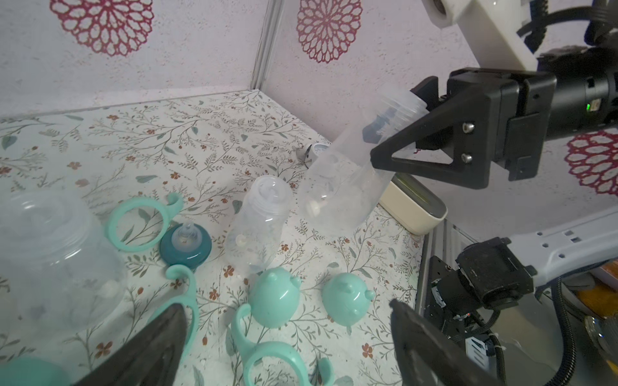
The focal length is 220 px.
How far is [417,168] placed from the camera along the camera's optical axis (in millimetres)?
164

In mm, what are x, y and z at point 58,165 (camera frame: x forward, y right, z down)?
(328, -358, -36)

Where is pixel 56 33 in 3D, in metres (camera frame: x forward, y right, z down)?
(0.371, -0.410, -0.256)

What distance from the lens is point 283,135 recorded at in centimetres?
62.2

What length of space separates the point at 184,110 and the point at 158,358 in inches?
22.20

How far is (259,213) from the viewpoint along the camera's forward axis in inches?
9.84

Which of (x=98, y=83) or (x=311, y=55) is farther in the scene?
(x=311, y=55)

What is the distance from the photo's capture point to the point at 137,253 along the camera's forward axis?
0.938ft

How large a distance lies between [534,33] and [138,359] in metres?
0.265

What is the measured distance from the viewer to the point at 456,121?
0.141m

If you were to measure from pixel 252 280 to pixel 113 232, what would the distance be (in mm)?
185

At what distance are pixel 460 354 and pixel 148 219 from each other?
369 millimetres

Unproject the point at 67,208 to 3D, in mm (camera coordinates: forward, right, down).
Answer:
(160, -169, 13)

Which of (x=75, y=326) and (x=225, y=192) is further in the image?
(x=225, y=192)

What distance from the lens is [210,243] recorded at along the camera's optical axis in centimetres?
31.4

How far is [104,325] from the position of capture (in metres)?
0.229

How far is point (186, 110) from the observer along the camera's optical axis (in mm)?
537

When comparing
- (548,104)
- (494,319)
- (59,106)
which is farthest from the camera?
(59,106)

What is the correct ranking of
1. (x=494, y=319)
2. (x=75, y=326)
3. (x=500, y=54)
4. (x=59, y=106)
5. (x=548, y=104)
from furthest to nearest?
1. (x=59, y=106)
2. (x=494, y=319)
3. (x=75, y=326)
4. (x=500, y=54)
5. (x=548, y=104)

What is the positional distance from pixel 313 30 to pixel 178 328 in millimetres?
787

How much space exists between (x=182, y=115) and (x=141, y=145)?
0.459ft

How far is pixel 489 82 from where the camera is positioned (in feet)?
0.447

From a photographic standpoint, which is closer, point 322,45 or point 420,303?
point 420,303
